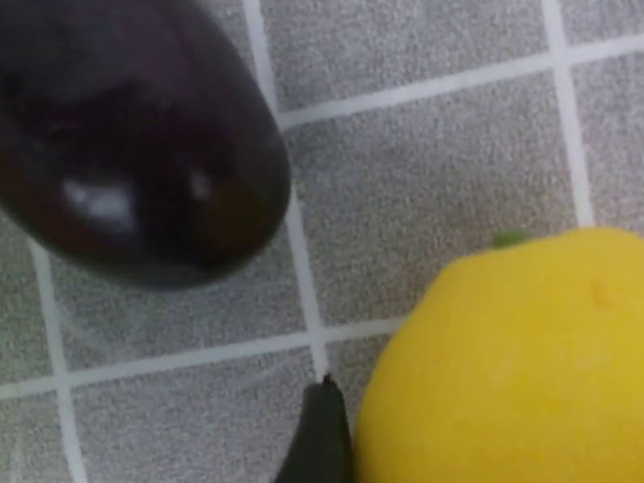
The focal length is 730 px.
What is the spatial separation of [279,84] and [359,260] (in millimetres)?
35

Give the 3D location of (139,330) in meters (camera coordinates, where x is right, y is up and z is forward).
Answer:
(-0.035, -0.017, 0.137)

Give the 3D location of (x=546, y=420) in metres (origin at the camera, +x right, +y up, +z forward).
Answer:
(0.025, -0.020, 0.084)

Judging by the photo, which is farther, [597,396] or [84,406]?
[84,406]

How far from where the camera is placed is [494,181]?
130 millimetres

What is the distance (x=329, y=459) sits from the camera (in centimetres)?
9.1

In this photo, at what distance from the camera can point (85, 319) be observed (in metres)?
0.137

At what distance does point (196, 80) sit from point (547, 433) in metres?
0.061

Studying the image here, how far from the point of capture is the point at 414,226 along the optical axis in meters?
0.132

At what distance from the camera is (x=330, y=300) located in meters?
0.134

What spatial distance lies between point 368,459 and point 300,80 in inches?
2.67

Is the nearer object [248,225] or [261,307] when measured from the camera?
[248,225]

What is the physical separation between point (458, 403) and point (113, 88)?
58 millimetres

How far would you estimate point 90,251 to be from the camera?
0.101 meters

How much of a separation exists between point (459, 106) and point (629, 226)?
0.114 ft

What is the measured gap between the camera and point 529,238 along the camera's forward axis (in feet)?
0.428

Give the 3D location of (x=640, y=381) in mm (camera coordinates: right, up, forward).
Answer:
(34, -15, 83)

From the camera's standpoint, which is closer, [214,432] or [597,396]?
[597,396]

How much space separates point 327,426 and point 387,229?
0.045 meters

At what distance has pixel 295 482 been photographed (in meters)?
0.088

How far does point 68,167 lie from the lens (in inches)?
3.72
